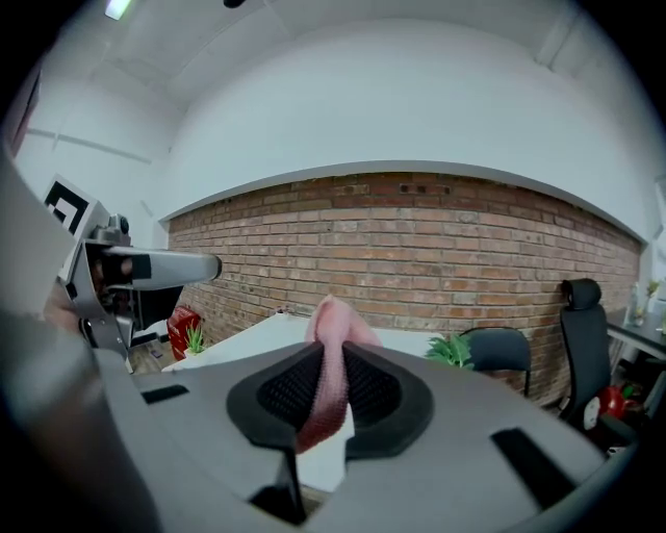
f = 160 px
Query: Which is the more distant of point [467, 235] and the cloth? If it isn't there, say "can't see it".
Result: point [467, 235]
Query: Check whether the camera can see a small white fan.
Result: no
